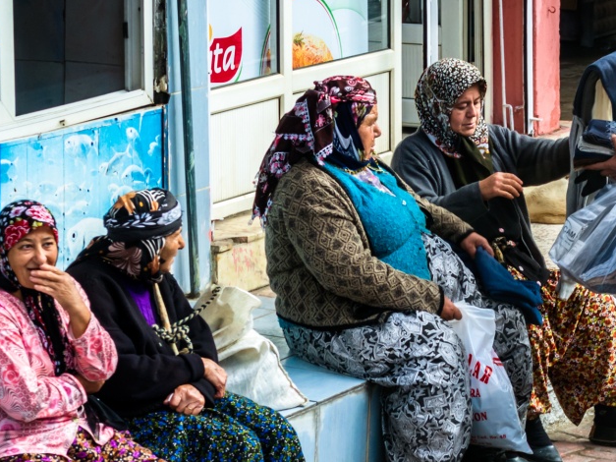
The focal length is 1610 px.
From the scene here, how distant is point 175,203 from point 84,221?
1.58 m

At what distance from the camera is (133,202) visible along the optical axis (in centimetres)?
471

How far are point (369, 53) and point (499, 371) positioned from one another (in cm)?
318

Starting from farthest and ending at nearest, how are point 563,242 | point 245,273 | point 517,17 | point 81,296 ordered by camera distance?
1. point 517,17
2. point 245,273
3. point 563,242
4. point 81,296

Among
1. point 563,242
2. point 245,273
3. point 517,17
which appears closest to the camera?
point 563,242

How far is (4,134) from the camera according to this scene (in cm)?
592

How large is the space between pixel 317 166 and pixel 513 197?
86 cm

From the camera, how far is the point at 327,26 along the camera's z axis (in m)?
8.30

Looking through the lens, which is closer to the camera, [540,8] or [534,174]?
[534,174]

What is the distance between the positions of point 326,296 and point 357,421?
0.46 metres

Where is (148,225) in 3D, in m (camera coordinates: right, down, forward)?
(-0.47, -0.02, 4.69)

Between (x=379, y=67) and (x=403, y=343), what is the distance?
3.26 m

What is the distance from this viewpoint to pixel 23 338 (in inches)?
172

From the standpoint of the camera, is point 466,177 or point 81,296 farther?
point 466,177

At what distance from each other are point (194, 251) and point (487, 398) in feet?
5.25

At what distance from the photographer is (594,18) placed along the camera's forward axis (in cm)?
1315

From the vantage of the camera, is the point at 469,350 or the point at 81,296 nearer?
the point at 81,296

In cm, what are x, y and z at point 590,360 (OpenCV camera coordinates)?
(109, 50, 628)

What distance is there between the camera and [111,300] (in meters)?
4.73

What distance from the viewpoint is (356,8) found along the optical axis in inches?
336

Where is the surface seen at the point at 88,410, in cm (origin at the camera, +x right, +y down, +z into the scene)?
(-63, 52, 462)

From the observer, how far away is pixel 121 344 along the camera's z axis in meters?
4.69

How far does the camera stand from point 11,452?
14.1 feet
